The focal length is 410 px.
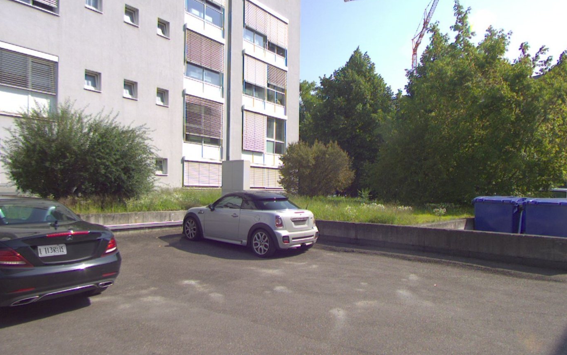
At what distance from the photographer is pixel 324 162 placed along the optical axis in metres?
21.3

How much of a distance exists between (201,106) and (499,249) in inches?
616

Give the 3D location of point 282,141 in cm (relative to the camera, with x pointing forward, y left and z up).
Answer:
(2665, 8, 227)

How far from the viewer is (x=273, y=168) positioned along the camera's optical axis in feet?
82.7

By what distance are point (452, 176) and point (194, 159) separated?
38.2 feet

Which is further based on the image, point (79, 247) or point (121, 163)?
point (121, 163)

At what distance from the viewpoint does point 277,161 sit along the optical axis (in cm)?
2593

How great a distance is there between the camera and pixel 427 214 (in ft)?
43.7

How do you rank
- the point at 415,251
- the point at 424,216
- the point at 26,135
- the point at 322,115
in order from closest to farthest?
the point at 415,251
the point at 26,135
the point at 424,216
the point at 322,115

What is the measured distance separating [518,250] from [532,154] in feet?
34.4

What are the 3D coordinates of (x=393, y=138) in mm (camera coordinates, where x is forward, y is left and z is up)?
(18661, -4911, 1694)

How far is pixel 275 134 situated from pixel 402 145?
10.0 metres

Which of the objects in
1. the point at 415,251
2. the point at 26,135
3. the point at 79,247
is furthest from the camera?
the point at 26,135

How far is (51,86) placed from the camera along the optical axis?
1440 centimetres

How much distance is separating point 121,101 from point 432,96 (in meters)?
13.3

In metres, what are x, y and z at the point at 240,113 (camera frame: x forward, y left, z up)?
(22.79, 2.43, 3.46)

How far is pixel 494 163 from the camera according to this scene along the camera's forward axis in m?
17.8

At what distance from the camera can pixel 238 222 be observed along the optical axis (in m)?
9.32

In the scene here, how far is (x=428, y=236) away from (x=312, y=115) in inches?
1035

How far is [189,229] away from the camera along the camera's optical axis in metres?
10.4

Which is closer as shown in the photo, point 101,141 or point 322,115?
point 101,141

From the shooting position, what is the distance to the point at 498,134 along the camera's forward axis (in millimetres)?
15863
